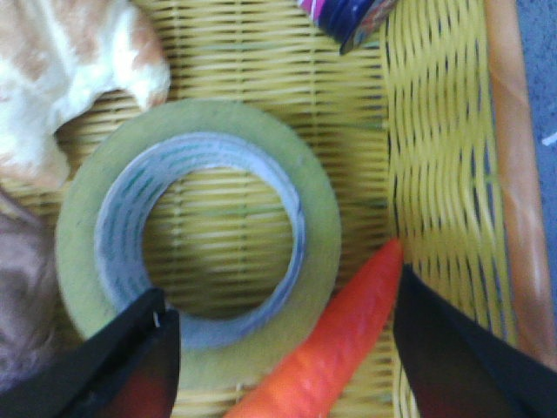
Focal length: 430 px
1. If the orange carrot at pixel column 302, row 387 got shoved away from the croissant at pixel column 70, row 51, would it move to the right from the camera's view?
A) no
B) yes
B
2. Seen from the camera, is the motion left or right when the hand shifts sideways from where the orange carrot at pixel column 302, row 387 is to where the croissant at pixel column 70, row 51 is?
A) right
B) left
B
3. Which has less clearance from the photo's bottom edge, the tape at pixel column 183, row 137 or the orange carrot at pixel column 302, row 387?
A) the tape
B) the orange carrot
B
